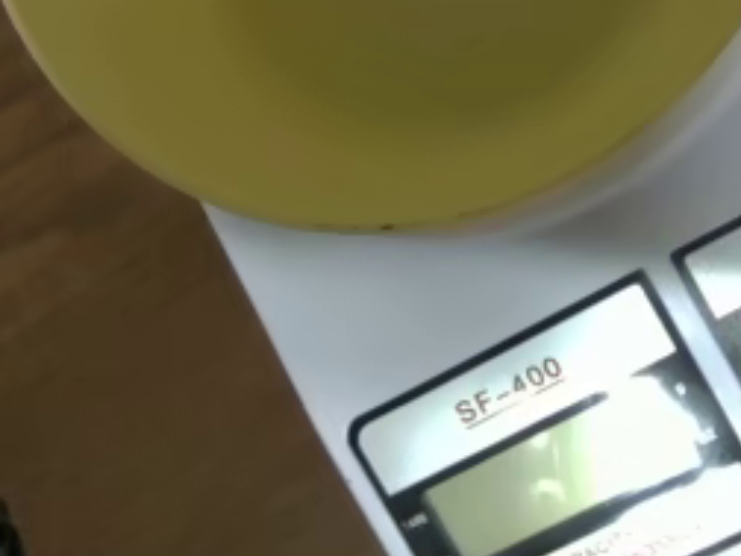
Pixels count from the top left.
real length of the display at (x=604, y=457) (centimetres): 5.3
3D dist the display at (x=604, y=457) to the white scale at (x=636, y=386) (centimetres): 1.6
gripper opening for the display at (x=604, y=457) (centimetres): 1.7
